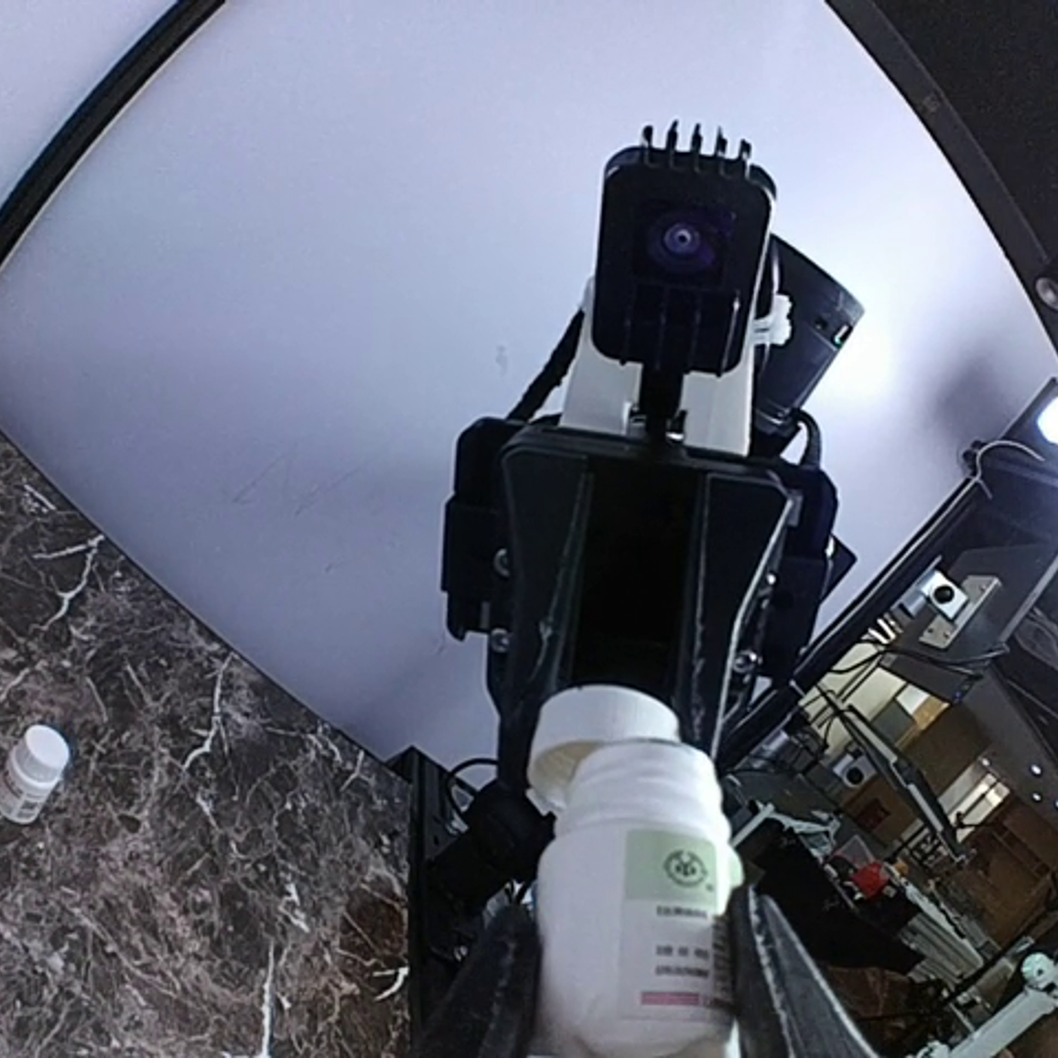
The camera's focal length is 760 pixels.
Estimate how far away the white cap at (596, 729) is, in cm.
12.2
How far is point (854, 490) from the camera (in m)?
0.861
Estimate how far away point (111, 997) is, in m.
0.286
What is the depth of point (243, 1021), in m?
0.346
